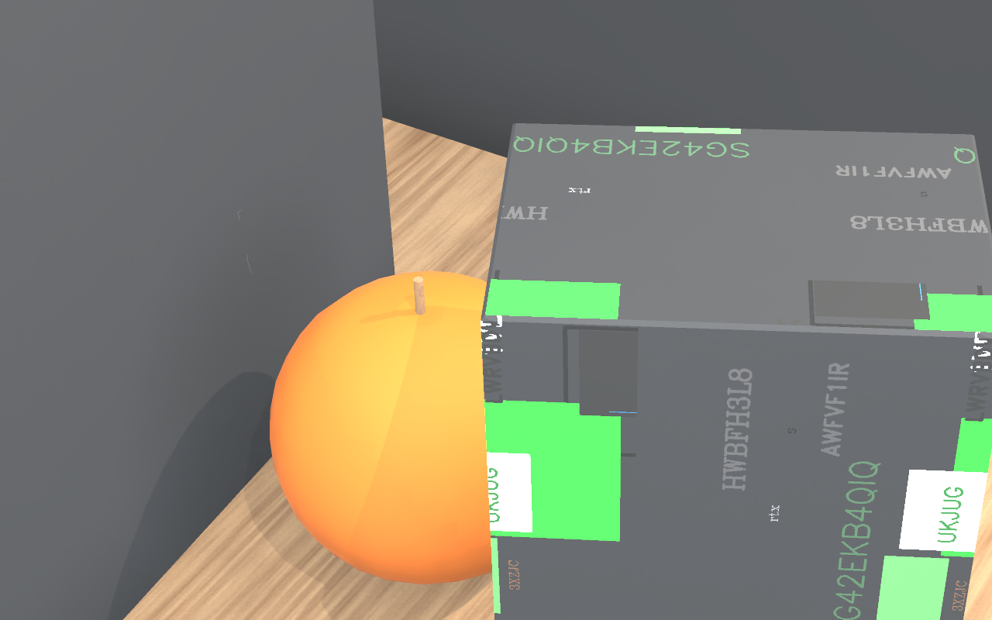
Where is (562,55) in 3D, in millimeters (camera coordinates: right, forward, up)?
(22, 661, 86)

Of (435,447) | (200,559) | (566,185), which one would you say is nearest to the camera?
(566,185)

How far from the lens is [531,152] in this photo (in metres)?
0.389

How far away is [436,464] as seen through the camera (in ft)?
1.551

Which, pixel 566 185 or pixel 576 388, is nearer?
pixel 576 388

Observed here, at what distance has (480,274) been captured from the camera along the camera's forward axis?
62.9 centimetres

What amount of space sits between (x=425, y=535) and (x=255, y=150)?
111 mm

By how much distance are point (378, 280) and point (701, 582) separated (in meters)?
0.158

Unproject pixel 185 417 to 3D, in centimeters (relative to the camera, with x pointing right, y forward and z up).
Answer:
(-8.2, 51.5, -2.8)

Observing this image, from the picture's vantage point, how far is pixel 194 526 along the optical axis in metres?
0.534

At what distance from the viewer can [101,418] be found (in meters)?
0.480

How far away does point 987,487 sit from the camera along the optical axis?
21.40 inches

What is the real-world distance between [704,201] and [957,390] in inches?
2.40

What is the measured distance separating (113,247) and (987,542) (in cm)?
24.5

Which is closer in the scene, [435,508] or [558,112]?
[435,508]

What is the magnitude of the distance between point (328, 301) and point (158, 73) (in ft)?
0.404

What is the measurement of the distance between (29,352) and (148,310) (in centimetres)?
4.5

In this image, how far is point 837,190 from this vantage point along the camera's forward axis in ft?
1.231

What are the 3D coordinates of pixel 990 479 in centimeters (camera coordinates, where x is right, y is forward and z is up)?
(13.8, 54.6, -4.7)

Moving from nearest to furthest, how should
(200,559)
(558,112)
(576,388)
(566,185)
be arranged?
(576,388) → (566,185) → (200,559) → (558,112)

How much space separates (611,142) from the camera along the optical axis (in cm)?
39.1

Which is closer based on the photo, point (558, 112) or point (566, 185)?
point (566, 185)

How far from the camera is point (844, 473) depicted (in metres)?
0.362
